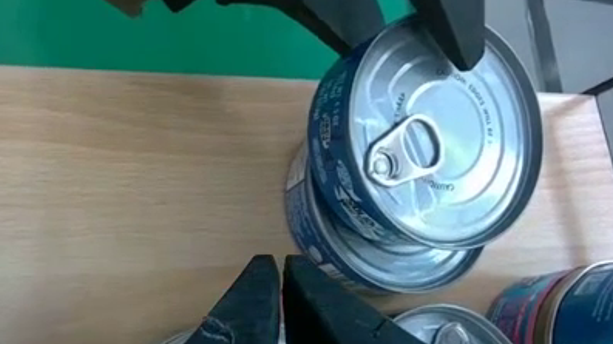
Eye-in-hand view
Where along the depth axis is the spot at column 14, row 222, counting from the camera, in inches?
7.2 in

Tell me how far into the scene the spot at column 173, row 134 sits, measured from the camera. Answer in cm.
21.9 cm

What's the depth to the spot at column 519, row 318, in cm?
22.6 cm

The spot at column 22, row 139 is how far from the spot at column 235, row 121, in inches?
3.6 in

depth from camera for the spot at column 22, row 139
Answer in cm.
19.4 cm

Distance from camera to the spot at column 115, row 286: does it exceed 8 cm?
Yes

